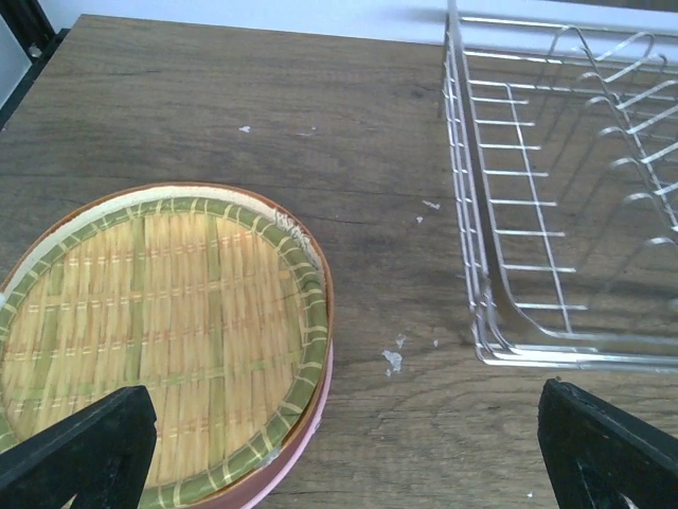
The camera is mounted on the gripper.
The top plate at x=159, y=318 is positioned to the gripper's left.
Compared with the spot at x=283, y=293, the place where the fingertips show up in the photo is lower.
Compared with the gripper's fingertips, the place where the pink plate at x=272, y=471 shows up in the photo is lower.
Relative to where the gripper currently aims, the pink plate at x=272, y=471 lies 36 millimeters to the left and 112 millimeters down.
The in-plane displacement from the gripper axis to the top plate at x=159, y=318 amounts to 109 millimeters to the left and 64 millimeters down.
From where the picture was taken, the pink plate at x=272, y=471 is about 207 millimeters away.
